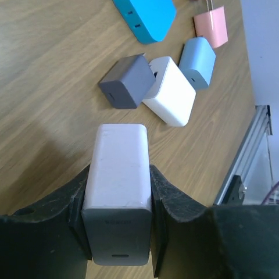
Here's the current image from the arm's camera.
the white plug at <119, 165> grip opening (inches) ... 1.1
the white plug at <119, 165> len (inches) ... 2.9
